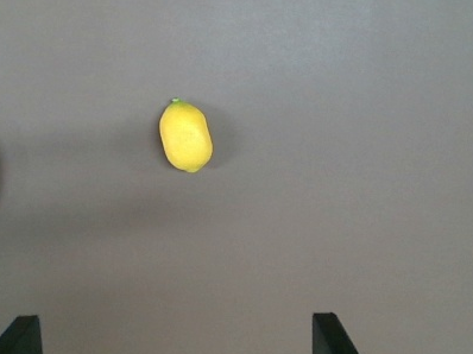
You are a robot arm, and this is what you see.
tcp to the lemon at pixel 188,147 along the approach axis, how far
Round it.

40 centimetres forward.

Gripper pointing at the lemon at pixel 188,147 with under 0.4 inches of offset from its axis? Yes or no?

No.

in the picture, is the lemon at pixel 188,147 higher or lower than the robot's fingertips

Higher.

